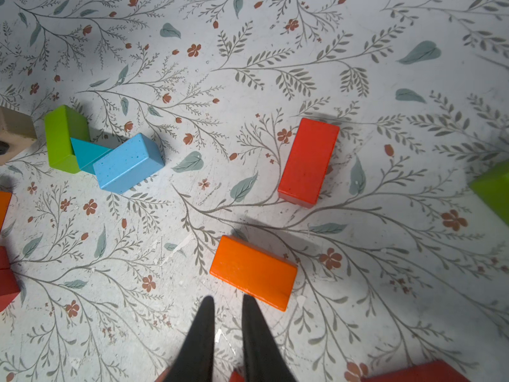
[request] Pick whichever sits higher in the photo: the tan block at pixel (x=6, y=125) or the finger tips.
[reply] the tan block at pixel (x=6, y=125)
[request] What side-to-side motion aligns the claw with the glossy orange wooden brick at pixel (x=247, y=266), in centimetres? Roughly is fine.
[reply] 1 centimetre right
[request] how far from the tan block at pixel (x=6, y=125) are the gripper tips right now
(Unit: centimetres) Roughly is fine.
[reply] ~28 centimetres
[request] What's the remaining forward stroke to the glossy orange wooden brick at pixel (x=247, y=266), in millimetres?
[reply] ~55 millimetres
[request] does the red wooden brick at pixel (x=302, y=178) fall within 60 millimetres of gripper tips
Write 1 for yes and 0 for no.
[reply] 0
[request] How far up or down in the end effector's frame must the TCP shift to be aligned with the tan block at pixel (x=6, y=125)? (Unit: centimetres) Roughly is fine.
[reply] 4 centimetres up
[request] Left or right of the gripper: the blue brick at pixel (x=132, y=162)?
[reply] left
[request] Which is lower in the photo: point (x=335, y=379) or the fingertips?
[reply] point (x=335, y=379)
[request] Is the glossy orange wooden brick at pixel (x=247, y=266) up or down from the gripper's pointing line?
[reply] down
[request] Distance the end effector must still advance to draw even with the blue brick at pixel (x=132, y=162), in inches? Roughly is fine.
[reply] ~5 inches
